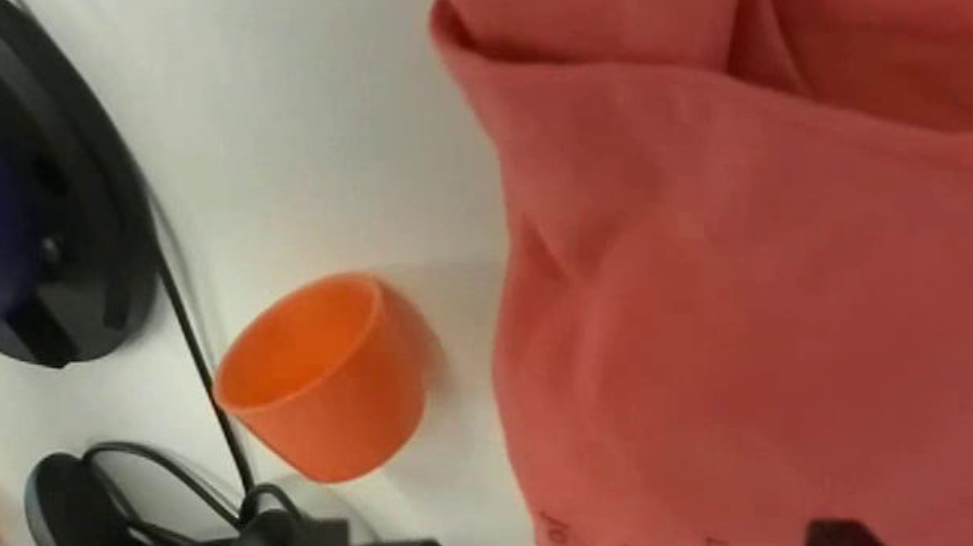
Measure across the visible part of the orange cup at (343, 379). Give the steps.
Actual size ≈ 5.8 cm
Endpoints: (264, 312), (410, 436)
Apparent size = √((410 − 264)² + (436 − 312)²) = 192 px
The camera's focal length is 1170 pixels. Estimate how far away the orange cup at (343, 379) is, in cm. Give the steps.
Distance from the camera = focal length × actual size ÷ apparent size = 1170 × 5.8 ÷ 192 = 35.3 cm
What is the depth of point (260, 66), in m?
0.324
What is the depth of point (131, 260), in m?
0.397
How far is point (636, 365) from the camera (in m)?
0.266
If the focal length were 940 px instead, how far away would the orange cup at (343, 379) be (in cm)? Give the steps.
Distance from the camera = focal length × actual size ÷ apparent size = 940 × 5.8 ÷ 192 = 28.4 cm
